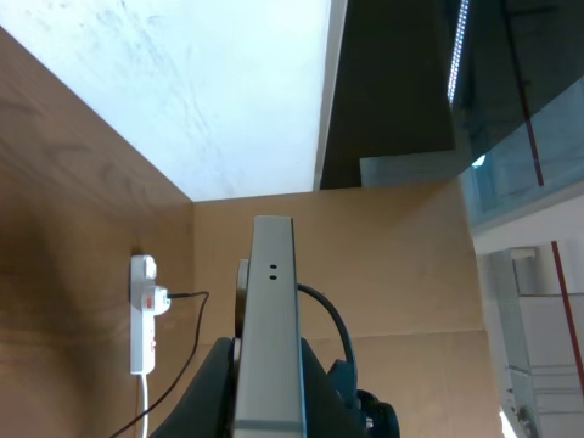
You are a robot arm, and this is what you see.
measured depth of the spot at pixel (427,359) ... 103.0 centimetres
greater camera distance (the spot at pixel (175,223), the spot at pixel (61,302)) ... the spot at pixel (175,223)
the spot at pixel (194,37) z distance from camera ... 46.1 centimetres
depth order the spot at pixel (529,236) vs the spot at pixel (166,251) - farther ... the spot at pixel (529,236)
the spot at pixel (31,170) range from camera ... 43.5 centimetres
